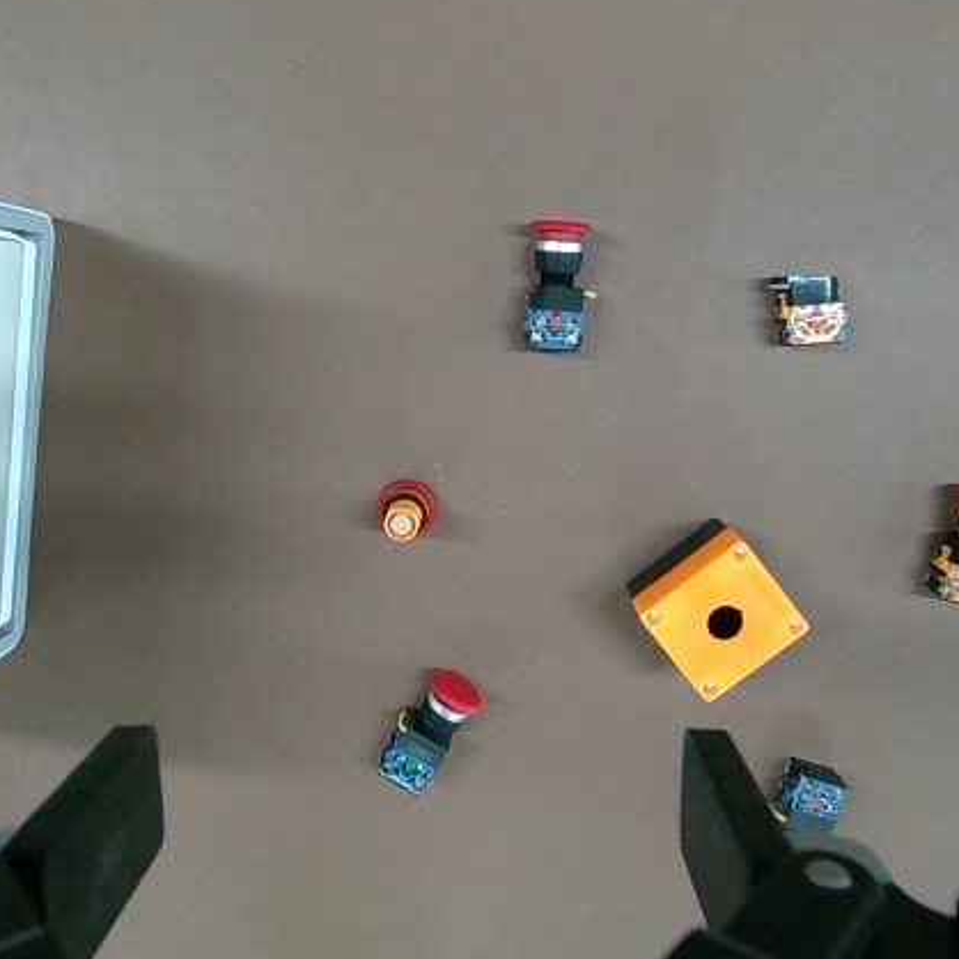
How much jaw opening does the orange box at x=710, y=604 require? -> About 78 millimetres across.
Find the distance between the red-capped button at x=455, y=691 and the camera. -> Close to 584 millimetres.
